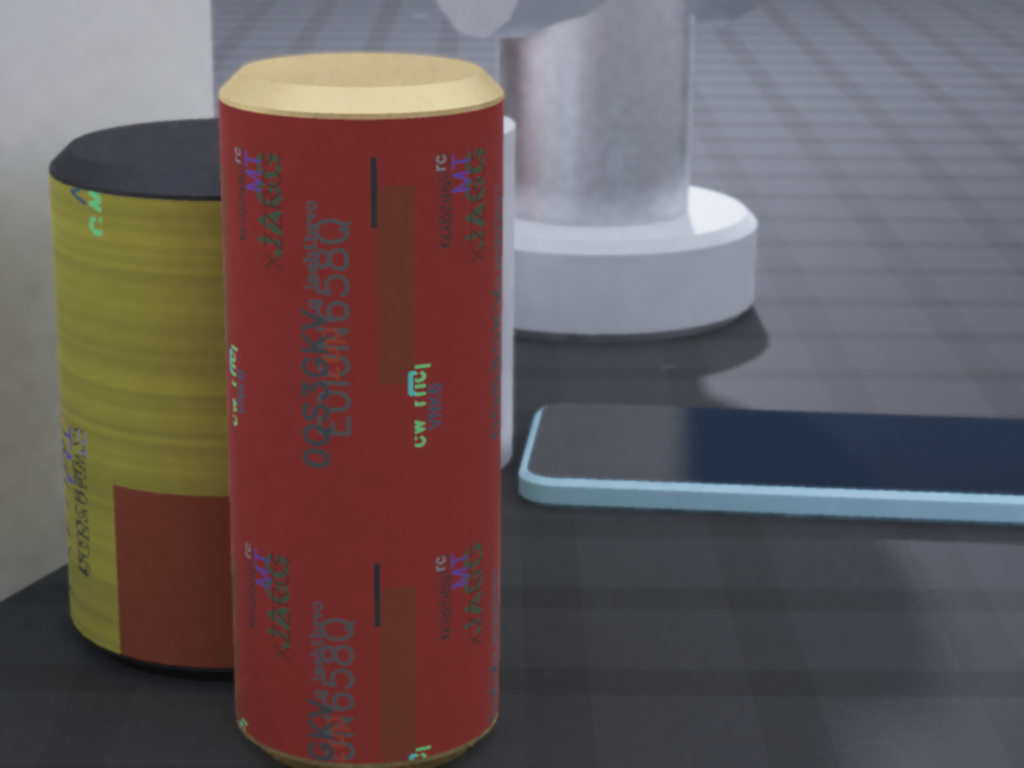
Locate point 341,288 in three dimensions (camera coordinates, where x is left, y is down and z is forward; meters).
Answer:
(0.031, -0.017, 0.394)

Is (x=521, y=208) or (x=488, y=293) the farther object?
(x=521, y=208)

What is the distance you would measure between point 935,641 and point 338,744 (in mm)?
148

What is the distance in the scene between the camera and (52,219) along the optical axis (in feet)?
1.515

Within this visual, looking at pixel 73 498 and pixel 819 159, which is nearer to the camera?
pixel 73 498

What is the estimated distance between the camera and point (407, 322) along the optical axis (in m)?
0.397

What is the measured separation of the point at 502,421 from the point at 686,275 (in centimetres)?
15.1

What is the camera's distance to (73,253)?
0.452m

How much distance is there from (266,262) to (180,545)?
3.30 inches

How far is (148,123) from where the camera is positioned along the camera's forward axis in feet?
1.614

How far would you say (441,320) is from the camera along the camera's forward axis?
15.76 inches

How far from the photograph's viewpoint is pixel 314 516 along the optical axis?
16.02 inches

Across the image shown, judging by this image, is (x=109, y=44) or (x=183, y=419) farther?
(x=109, y=44)

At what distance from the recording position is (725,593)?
51.9cm

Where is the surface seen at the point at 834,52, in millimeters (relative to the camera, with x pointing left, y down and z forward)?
(-211, -217, 1439)

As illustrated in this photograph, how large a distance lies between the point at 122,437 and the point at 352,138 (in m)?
0.101

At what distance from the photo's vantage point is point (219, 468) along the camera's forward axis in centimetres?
45.0

